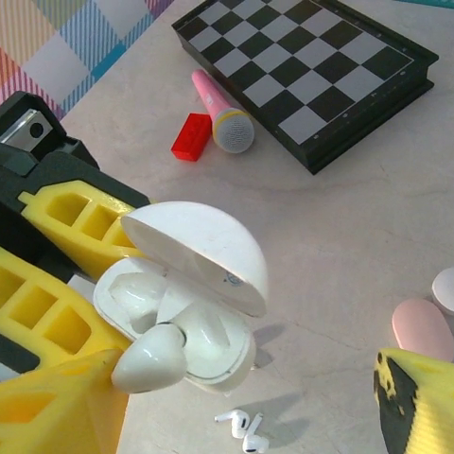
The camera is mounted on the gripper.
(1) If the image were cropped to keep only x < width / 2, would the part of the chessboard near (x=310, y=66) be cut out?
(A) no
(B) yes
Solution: B
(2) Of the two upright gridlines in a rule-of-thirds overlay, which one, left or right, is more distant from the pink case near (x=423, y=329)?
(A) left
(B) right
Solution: A
